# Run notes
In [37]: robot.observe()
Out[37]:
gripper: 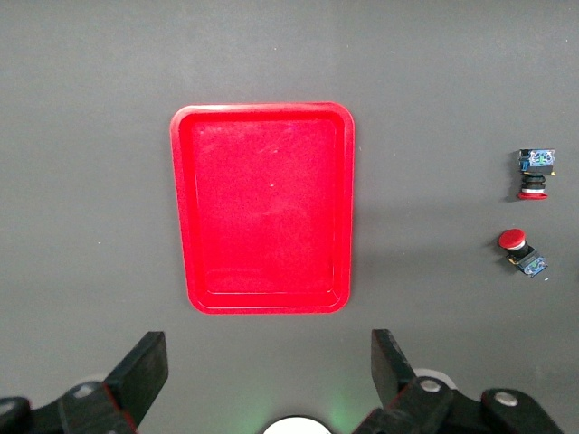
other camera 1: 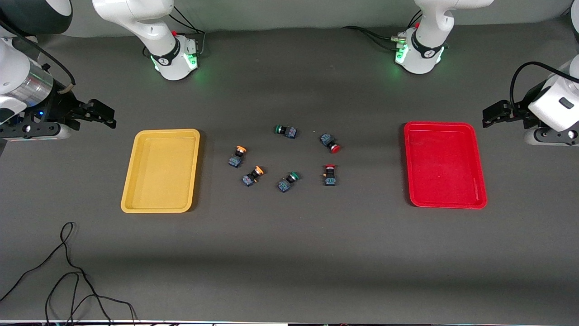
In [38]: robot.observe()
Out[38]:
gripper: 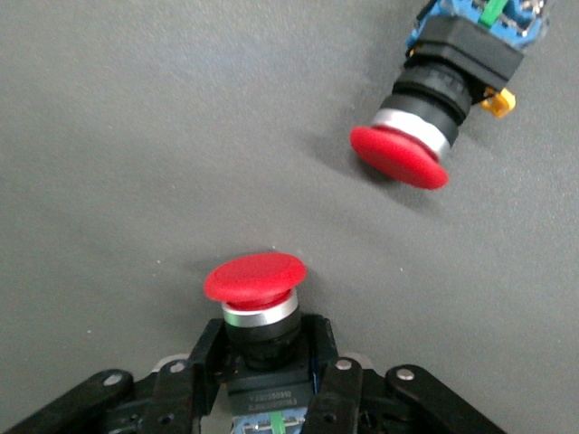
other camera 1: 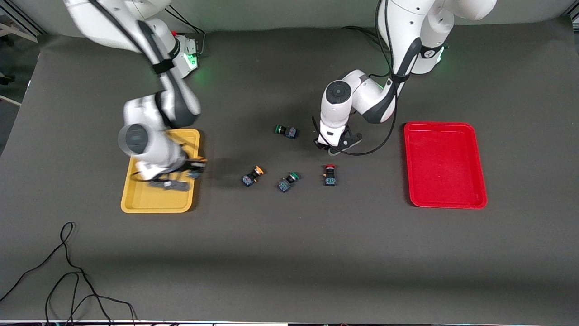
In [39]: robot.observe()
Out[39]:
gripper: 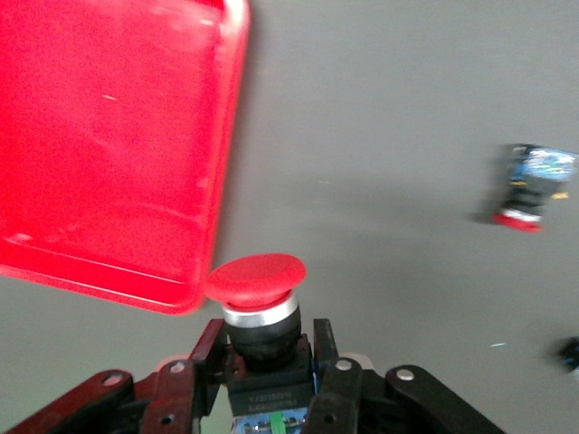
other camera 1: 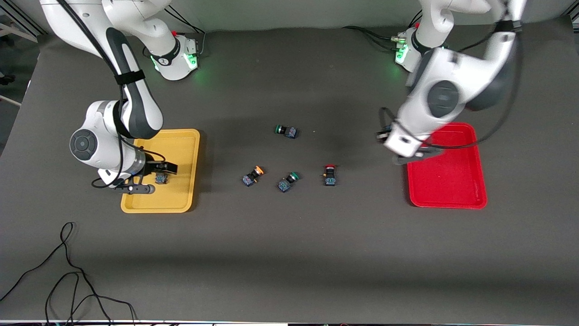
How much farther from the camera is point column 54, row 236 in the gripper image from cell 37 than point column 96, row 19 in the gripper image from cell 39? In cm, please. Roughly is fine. 27 cm
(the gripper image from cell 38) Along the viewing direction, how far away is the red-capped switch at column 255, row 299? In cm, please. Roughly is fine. 12 cm
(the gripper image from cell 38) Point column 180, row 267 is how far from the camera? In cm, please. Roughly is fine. 15 cm
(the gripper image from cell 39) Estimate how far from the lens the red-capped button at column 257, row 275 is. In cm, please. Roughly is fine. 13 cm
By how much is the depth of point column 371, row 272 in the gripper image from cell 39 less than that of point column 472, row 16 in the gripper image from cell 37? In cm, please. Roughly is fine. 11 cm
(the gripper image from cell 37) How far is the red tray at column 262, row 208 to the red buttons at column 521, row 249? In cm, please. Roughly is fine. 41 cm
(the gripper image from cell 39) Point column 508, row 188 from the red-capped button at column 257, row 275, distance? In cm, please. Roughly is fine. 31 cm
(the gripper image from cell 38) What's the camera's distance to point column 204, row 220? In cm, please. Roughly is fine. 15 cm
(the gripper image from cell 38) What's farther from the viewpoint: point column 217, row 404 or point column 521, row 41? point column 217, row 404
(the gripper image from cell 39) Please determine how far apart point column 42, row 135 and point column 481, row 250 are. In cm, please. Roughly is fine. 46 cm
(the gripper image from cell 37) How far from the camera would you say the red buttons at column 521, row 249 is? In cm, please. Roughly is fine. 55 cm
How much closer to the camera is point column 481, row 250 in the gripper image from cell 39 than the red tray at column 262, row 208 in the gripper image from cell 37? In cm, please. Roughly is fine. 20 cm
